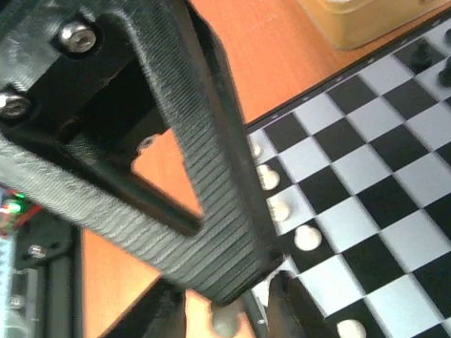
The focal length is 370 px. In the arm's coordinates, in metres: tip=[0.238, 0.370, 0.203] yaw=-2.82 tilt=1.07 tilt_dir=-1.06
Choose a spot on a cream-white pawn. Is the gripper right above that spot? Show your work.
Cream-white pawn: pixel (352, 331)
Where the gripper would land: (231, 284)
Offset right in the image ≈ 0.019 m
Offset up in the image ≈ 0.007 m (measured in the arm's xy plane; from this camera angle, the point appears below the landing spot)
Image right, in the arm's axes = (cos(yaw), sin(yaw)) = (cos(-2.82), sin(-2.82)) = (-0.949, -0.316)
Image up, in the arm's axes = (-sin(yaw), cos(yaw)) = (0.316, -0.949)
Move = offset right × image right + offset up × image up = 0.019 × (-0.949, -0.316) + 0.007 × (0.316, -0.949) = (-0.016, -0.013) m
Target = tip + move = (0.238, 0.370) + (-0.016, -0.013) = (0.222, 0.357) m
Distance to move = √((-0.016)² + (-0.013)²) = 0.021 m
Lined up (within 0.02 m)? 0.021 ≥ 0.02, so no
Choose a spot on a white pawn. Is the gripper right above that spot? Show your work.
White pawn: pixel (271, 182)
Where the gripper would land: (231, 284)
Offset right in the image ≈ -0.025 m (measured in the arm's xy plane; from this camera angle, the point appears right of the landing spot)
Offset up in the image ≈ 0.118 m
Image right, in the arm's axes = (cos(yaw), sin(yaw)) = (cos(-2.82), sin(-2.82)) = (-0.949, -0.316)
Image up, in the arm's axes = (-sin(yaw), cos(yaw)) = (0.316, -0.949)
Move = offset right × image right + offset up × image up = -0.025 × (-0.949, -0.316) + 0.118 × (0.316, -0.949) = (0.061, -0.104) m
Target = tip + move = (0.238, 0.370) + (0.061, -0.104) = (0.299, 0.266) m
Distance to move = √(0.061² + (-0.104)²) = 0.121 m
Lined up (within 0.02 m)? 0.121 ≥ 0.02, so no
